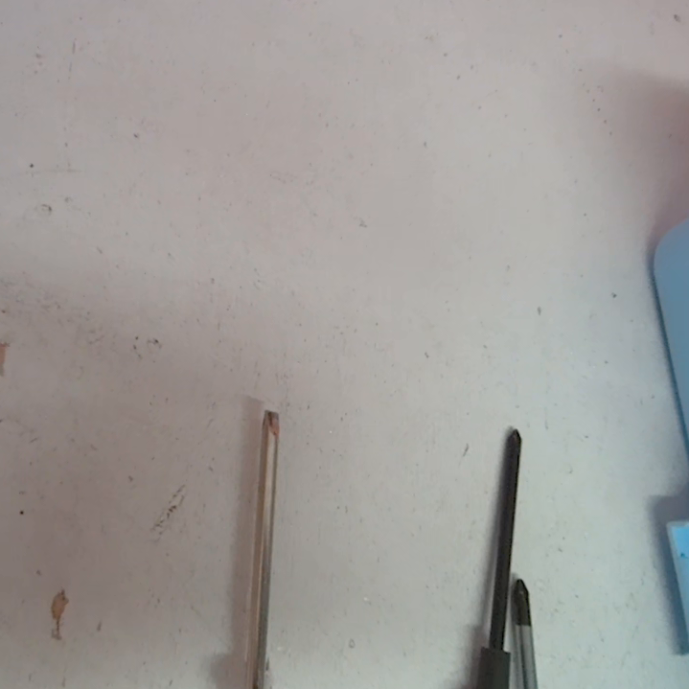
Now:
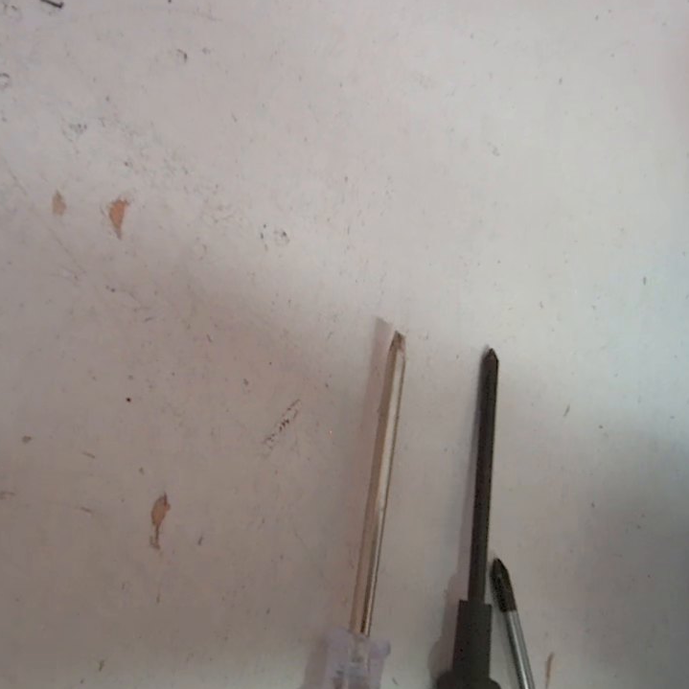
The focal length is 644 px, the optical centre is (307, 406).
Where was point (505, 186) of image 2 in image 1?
[376, 253]
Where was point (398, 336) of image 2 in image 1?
[270, 415]
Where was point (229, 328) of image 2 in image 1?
[110, 434]
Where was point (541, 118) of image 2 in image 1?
[408, 182]
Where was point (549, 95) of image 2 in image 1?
[414, 159]
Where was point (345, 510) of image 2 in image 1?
[239, 579]
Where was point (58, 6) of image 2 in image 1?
out of view
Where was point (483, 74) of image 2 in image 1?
[342, 156]
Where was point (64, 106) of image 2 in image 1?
out of view
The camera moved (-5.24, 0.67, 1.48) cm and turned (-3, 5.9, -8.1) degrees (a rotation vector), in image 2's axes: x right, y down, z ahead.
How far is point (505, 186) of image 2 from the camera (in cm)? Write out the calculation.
Same point in image 1: (376, 253)
Lens distortion: small, but non-square pixels can throw off triangulation
Depth by eye ≈ 19.6 cm
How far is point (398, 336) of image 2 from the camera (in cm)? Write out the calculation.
Same point in image 1: (270, 415)
Lens distortion: small
Corrected for the turn = (270, 415) rotated by (3, -5.9, 8.1) degrees = (204, 371)
Disparity in x = 204 − 398 = -194 px
Pixels from centre = 204 − 307 = -103 px
Depth = (focal length × move right − pixels from centre × move ahead) ÷ disparity = (644 × (-5.24) − (-103) × 1.48) ÷ (-194) = (-3374.56 − (-152.44)) ÷ (-194) = -3222.12 ÷ (-194) = 16.6 cm
